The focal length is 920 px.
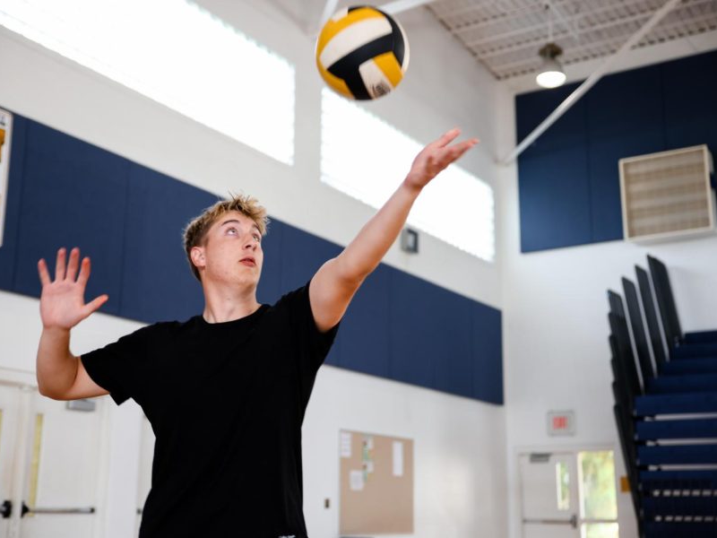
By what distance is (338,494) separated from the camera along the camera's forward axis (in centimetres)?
960

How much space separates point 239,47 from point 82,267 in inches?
262

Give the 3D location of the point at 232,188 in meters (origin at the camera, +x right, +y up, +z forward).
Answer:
(-1.19, 0.76, 8.67)

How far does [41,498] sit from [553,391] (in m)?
8.06

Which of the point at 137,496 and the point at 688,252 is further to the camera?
the point at 688,252

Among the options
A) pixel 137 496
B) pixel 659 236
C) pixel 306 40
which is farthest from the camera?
pixel 659 236

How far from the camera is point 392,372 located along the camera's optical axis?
10806 millimetres

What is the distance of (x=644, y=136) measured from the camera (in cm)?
1286

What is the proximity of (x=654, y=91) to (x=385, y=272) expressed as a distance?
502 centimetres

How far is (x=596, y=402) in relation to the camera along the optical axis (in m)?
12.5

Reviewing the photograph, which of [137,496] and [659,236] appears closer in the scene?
[137,496]

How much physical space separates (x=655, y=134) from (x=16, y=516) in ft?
32.2

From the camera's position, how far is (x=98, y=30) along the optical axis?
7.47m

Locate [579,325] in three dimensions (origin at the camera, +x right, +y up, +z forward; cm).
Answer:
(309, -80, 1284)

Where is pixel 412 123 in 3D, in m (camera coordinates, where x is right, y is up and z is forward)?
(0.70, 1.88, 11.82)

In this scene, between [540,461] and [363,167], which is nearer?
[363,167]

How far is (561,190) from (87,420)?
27.5 ft

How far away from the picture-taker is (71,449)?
6.90 metres

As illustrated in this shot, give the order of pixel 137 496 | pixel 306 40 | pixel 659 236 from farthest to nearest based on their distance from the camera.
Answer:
pixel 659 236, pixel 306 40, pixel 137 496

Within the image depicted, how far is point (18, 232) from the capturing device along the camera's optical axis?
21.5 feet

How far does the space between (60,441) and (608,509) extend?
7.89 metres

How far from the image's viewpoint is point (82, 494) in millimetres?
6925

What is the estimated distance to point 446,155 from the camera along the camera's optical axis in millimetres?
2276
